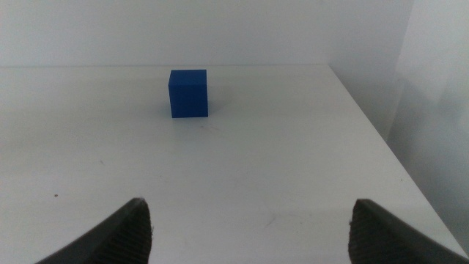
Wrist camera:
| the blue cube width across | 5.0 cm. |
